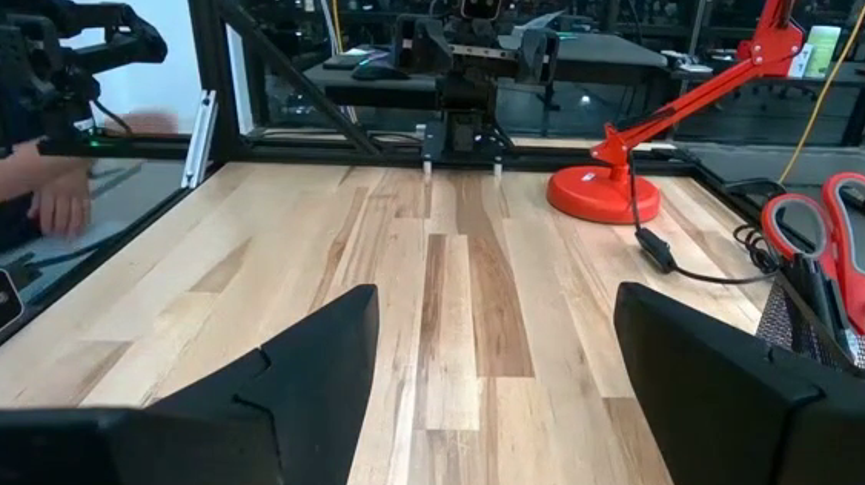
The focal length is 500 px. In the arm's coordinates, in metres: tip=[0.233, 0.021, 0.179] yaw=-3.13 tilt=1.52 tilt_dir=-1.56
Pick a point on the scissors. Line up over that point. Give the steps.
Scissors: pixel (833, 254)
Where the gripper would land: below the picture
Offset right in the picture ≈ 0.231 m
Offset up in the picture ≈ 0.186 m
Picture right, in the arm's axes = (cos(yaw), sin(yaw)) = (cos(-3.13), sin(-3.13)) = (-1.000, -0.012)
Picture up, in the arm's axes = (-sin(yaw), cos(yaw)) = (0.012, -1.000)
Move = offset right × picture right + offset up × picture up = 0.231 × (-1.000, -0.012) + 0.186 × (0.012, -1.000) = (-0.229, -0.189) m
New position = tip + move = (0.233, 0.021) + (-0.229, -0.189) = (0.004, -0.168) m
Length of the move = √((-0.229)² + (-0.189)²) = 0.297 m
Already lined up (within 0.02 m)? 0.297 ≥ 0.02, so no
